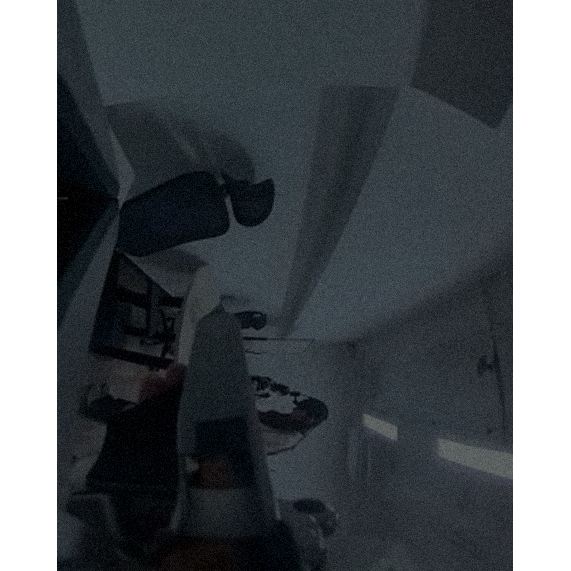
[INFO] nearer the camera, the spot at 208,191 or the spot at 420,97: The spot at 420,97.
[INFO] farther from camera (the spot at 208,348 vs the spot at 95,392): The spot at 95,392.
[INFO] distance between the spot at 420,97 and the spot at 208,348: 658 millimeters.
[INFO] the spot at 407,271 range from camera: 1526 millimeters.
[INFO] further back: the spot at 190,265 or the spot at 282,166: The spot at 190,265.
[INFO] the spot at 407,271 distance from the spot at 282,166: 1108 millimeters.
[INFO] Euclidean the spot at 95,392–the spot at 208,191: 1566 millimeters.
